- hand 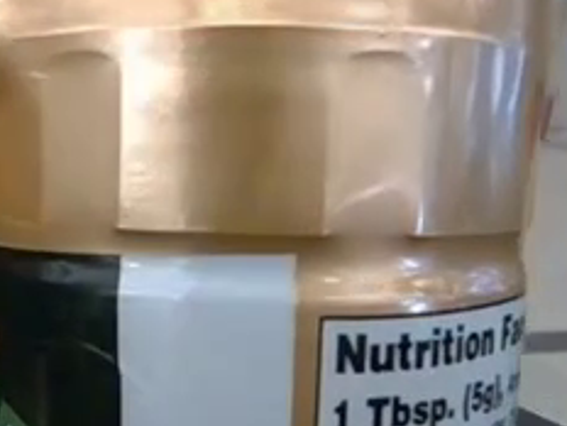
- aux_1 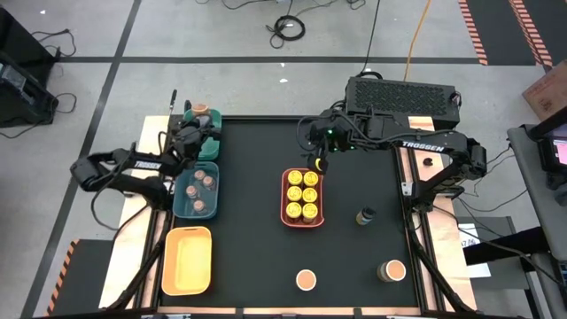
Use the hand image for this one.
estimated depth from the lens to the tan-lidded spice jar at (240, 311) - 6.4 cm
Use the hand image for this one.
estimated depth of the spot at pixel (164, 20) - 6.5 cm
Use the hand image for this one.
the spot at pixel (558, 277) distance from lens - 203.0 cm
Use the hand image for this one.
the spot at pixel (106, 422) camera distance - 6.4 cm
